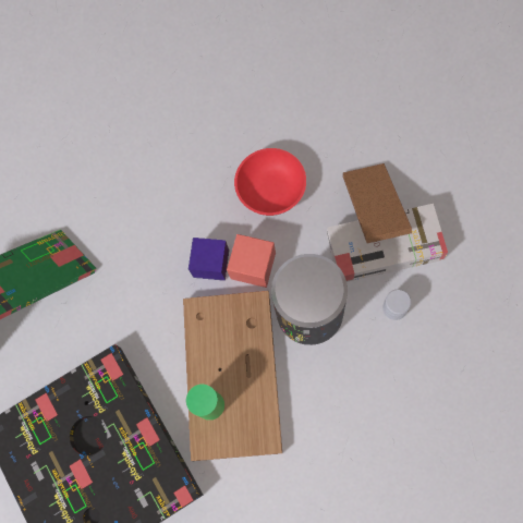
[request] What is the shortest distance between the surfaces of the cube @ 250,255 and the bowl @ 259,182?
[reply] 0.03m
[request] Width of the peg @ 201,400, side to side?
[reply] 0.03m
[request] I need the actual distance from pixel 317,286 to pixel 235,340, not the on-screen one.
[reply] 0.13m
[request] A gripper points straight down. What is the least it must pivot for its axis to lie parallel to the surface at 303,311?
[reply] 90°
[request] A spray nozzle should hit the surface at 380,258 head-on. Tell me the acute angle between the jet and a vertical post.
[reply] 0°
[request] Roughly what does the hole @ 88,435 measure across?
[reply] 0.04m
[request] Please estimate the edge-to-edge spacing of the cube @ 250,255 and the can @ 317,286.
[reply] 0.02m
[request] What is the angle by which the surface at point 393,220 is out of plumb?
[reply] 65°
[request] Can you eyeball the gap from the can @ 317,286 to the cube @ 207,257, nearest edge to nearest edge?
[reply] 0.07m
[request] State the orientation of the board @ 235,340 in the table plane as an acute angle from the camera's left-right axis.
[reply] 86°
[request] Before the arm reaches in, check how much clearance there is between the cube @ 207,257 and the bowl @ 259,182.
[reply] 0.05m
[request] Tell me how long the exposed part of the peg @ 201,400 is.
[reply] 0.06m
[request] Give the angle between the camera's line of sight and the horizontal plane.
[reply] 73°
